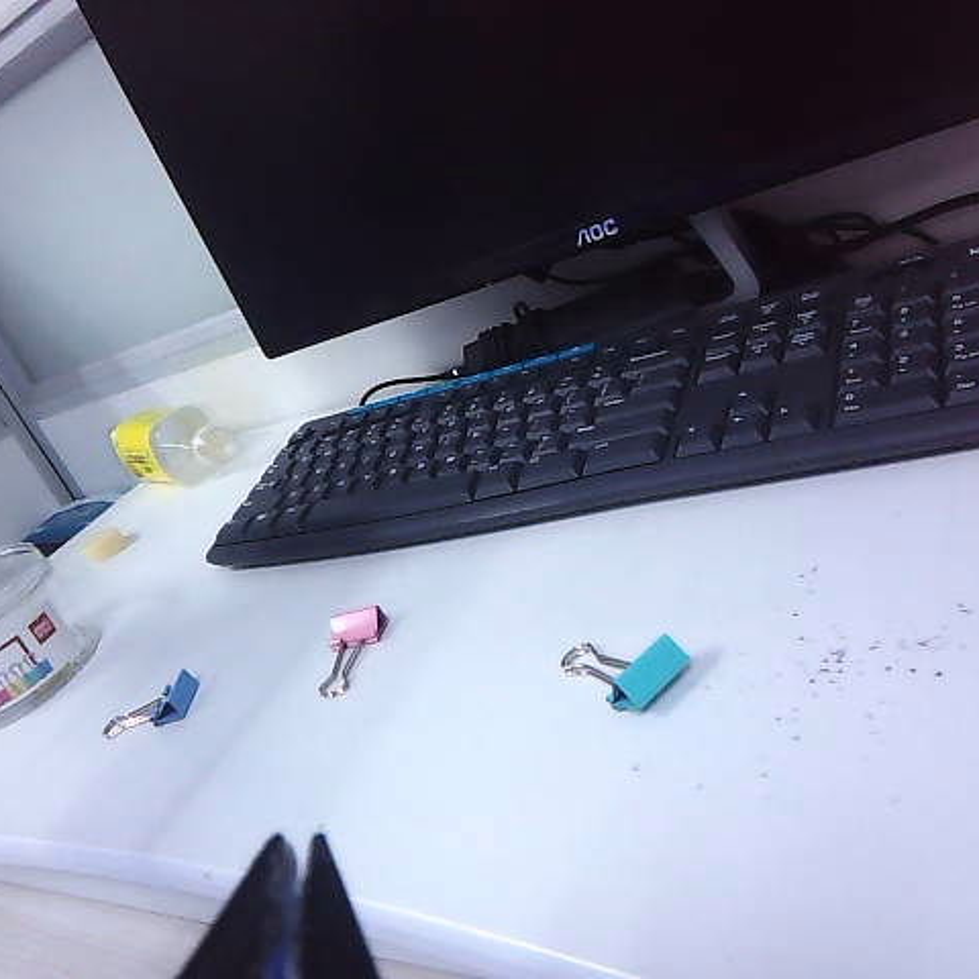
The depth of the bottle located at (x=164, y=443) is 71.7 cm.
Between the bottle located at (x=164, y=443) and the teal clip located at (x=645, y=678), the distance is 50.1 cm.
The width of the bottle located at (x=164, y=443) is 5.8 cm.
